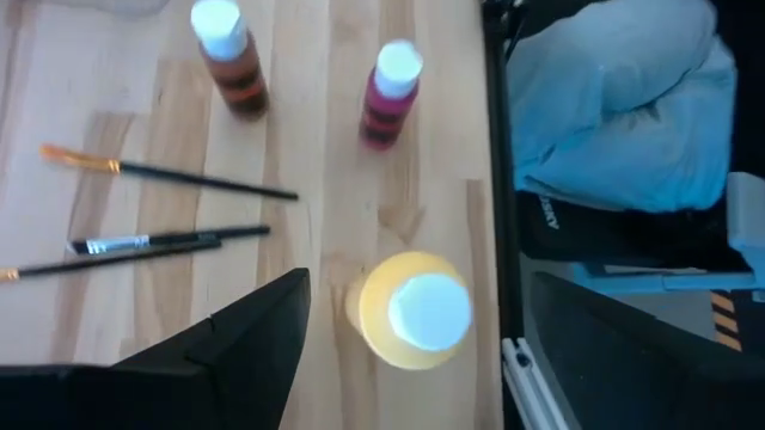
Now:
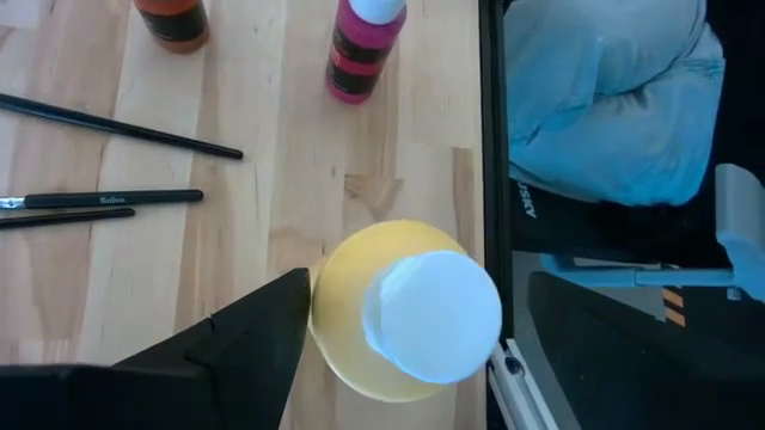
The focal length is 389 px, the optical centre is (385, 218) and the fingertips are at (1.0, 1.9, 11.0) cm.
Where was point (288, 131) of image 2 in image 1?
[332, 176]
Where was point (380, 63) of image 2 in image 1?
[401, 122]
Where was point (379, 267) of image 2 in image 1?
[396, 285]
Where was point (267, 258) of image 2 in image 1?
[319, 277]
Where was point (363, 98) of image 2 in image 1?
[390, 145]
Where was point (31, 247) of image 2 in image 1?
[152, 273]
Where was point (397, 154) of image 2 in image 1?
[420, 189]
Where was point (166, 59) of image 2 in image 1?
[239, 126]
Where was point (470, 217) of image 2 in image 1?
[482, 238]
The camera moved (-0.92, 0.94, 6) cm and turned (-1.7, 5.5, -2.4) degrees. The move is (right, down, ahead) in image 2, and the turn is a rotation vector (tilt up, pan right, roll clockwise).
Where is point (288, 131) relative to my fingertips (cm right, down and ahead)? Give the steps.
Match in image 1: (332, 176)
Lens distortion: small
Corrected for the turn = (332, 176) rotated by (1.7, -5.5, 2.4) degrees = (295, 160)
Shift in y = 160 - 131 = 29 px
Pixels from centre = 160 - 218 = -58 px
Depth = (focal length * move down - pixels from centre * move ahead) / shift = (389 * 0.94 - (-58) * 6) / 29 = (365.66 - (-348)) / 29 = 713.66 / 29 = 24.6 cm
Right of the camera = (x - centre x) * depth / focal length = (288 - 385) * 24.6 / 389 = -6.1 cm
Down from the camera = (y - centre y) * depth / focal length = (131 - 218) * 24.6 / 389 = -5.5 cm
Offset = (right, down, depth) - fingertips = (-6.1, -5.5, 24.6) - (1.0, 1.9, 11.0) = (-7.1, -7.4, 13.6) cm
Would closing now pinch that exact spot? no
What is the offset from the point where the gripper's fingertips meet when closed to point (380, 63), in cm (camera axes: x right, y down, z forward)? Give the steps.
Match in image 1: (401, 122)
Lens distortion: small
Corrected for the turn = (401, 122) rotated by (1.7, -5.5, 2.4) degrees = (368, 110)
Shift in y = 110 - 63 = 47 px
Pixels from centre = 110 - 218 = -108 px
Depth = (focal length * move down - pixels from centre * move ahead) / shift = (389 * 0.94 - (-108) * 6) / 47 = (365.66 - (-648)) / 47 = 1013.66 / 47 = 21.6 cm
Right of the camera = (x - centre x) * depth / focal length = (380 - 385) * 21.6 / 389 = -0.3 cm
Down from the camera = (y - centre y) * depth / focal length = (63 - 218) * 21.6 / 389 = -8.6 cm
Offset = (right, down, depth) - fingertips = (-0.3, -8.6, 21.6) - (1.0, 1.9, 11.0) = (-1.3, -10.5, 10.6) cm
Would closing now pinch that exact spot? no
